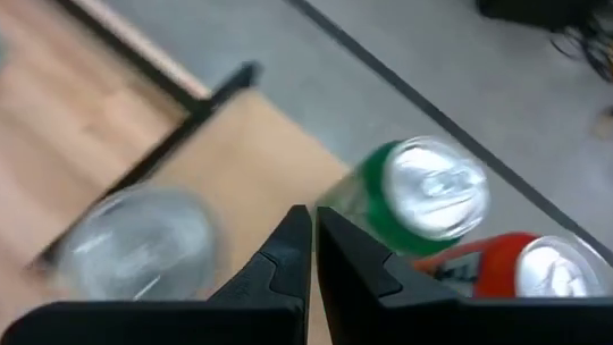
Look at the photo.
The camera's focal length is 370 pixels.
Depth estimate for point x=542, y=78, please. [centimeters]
201.0 cm or so.
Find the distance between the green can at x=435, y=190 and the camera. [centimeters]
Maybe 18.7 cm.
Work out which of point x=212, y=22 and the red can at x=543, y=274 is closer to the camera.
The red can at x=543, y=274 is the nearer one.
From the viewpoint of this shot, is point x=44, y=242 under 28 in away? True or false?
true
